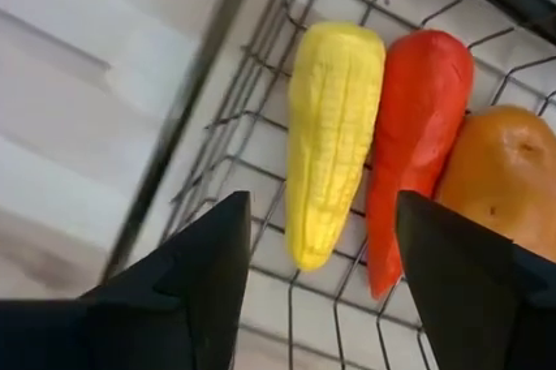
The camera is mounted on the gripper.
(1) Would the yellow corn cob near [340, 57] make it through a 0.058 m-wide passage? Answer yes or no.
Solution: Yes
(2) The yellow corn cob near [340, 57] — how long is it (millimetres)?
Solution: 117
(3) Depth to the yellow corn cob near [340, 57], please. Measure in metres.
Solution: 0.181
